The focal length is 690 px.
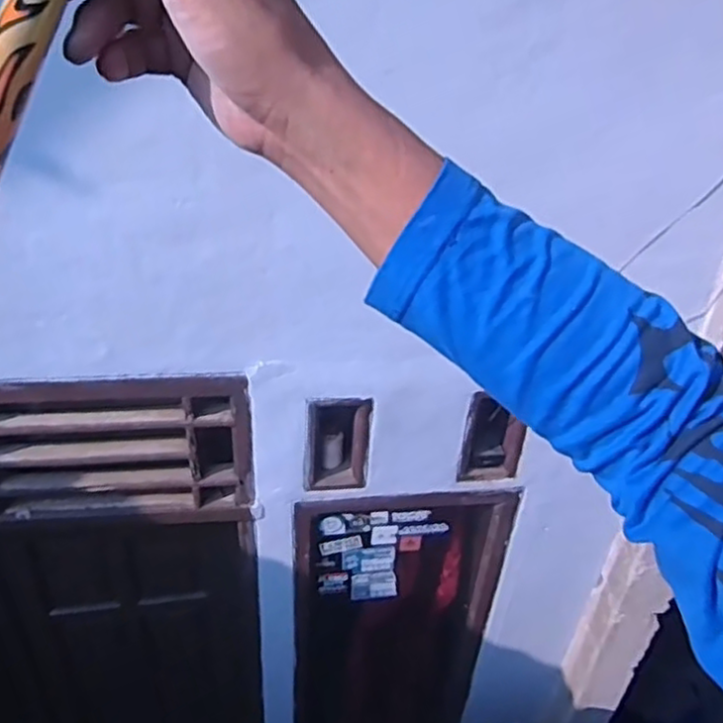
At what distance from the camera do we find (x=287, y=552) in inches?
61.12

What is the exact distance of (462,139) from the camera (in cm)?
110.3

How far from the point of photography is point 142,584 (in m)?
1.640

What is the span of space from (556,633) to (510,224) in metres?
1.813

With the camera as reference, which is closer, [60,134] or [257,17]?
[257,17]

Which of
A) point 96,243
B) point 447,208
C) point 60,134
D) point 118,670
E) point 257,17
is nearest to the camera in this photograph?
point 257,17

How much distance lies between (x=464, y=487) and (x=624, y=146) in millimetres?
770

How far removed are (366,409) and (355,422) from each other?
0.042 metres

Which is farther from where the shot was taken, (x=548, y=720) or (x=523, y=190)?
(x=548, y=720)

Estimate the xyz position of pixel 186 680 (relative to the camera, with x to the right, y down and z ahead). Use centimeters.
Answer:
(-47.3, 86.4, 181.0)

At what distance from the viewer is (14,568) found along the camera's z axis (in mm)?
1504

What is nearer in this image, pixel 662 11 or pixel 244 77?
pixel 244 77

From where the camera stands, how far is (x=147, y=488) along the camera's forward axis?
4.707ft

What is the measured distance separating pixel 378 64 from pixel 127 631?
143.6 centimetres

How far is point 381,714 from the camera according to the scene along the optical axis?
6.596 ft

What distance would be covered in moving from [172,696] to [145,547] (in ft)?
1.802

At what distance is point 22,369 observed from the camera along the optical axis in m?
1.224

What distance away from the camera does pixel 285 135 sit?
0.312 metres

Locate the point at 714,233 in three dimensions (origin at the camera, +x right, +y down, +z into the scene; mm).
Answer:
(661, -238, 1349)

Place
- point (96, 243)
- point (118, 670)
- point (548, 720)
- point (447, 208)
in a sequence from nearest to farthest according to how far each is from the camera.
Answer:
1. point (447, 208)
2. point (96, 243)
3. point (118, 670)
4. point (548, 720)

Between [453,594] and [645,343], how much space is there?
1577 millimetres

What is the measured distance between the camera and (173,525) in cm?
150.5

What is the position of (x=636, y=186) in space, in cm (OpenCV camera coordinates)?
(44.2, -28.0, 115.8)
